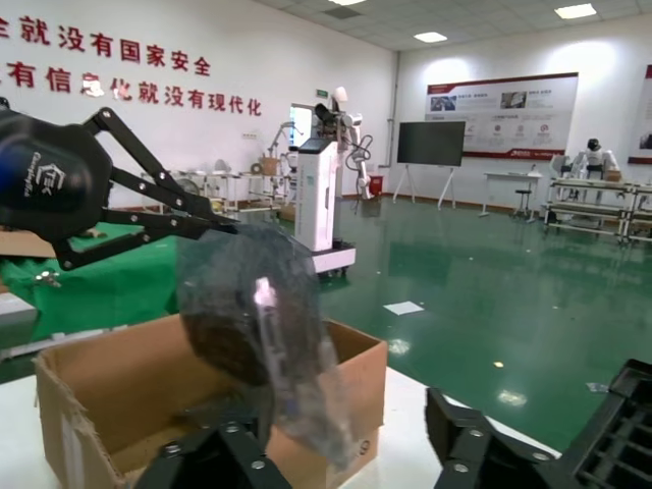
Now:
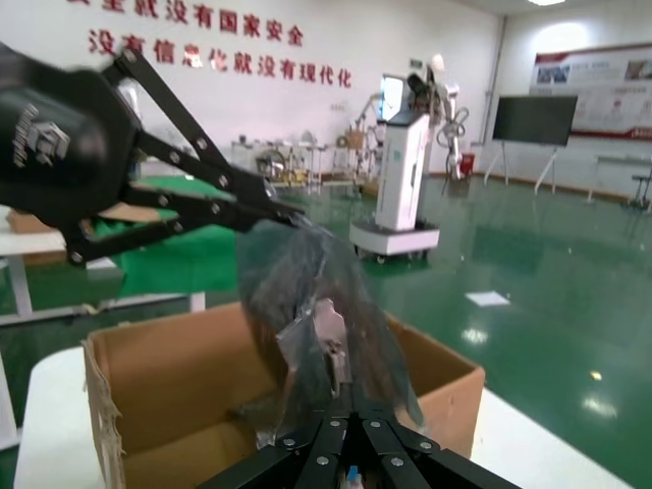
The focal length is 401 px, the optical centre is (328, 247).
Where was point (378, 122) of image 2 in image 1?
[290, 149]
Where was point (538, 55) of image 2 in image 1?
[429, 86]
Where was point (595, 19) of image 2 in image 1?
[473, 56]
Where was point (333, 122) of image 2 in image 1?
[246, 150]
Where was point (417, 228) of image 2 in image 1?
[334, 248]
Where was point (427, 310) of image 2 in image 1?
[350, 323]
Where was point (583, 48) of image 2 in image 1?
[465, 81]
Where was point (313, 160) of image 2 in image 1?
[228, 188]
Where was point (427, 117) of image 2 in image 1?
[335, 144]
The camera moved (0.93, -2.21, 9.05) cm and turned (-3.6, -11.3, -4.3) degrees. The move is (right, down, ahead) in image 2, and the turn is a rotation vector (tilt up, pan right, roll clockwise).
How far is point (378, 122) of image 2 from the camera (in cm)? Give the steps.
Match in image 1: (290, 149)
Lens distortion: small
Corrected for the turn = (290, 149) rotated by (3.6, 11.3, 4.3) degrees = (378, 122)
Parallax in x = 378 - 378 = 0 px, too small to triangulate
Depth by eye: about 654.3 cm
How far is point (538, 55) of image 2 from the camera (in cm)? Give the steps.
Match in image 1: (429, 86)
Lens distortion: small
Corrected for the turn = (429, 86) rotated by (3.6, 11.3, 4.3) degrees = (538, 54)
Parallax in y = 54 - 55 = -1 px, too small to triangulate
Depth by eye: about 657.9 cm
